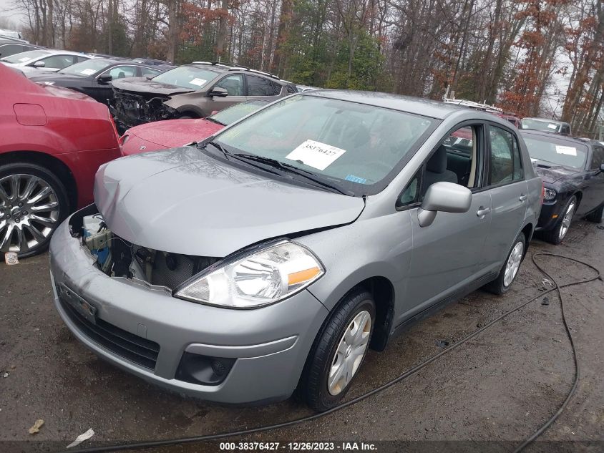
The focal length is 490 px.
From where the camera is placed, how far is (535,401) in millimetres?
3206

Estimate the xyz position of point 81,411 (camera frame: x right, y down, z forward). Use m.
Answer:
(-1.12, 0.94, 2.51)

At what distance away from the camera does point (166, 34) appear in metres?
35.5

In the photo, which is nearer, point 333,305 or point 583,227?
point 333,305

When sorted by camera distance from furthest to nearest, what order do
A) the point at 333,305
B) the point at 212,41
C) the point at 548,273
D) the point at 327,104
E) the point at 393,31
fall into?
the point at 212,41 > the point at 393,31 > the point at 548,273 > the point at 327,104 > the point at 333,305

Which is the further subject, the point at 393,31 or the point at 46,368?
the point at 393,31

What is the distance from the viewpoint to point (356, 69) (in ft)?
74.3

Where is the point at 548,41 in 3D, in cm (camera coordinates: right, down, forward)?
(1514, -1134, 3035)

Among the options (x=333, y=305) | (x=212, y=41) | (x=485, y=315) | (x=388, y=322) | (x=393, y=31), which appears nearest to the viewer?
(x=333, y=305)

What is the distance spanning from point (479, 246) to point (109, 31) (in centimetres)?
3964

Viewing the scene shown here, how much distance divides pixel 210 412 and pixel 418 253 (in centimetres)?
147

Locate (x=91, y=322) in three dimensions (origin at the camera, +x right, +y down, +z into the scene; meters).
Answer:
(-1.03, 0.47, 2.41)

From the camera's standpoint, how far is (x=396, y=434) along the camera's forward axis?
268cm

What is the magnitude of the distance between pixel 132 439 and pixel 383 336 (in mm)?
1494

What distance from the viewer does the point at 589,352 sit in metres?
3.99

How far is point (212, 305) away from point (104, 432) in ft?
2.94

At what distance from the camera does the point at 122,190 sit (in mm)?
2728

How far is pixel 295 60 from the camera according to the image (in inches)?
974

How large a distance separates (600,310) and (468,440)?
3019 millimetres

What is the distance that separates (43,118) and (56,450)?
2.70 meters

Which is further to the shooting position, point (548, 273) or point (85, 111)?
point (548, 273)

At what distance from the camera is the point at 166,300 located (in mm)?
2197

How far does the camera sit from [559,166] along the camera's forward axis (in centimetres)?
752
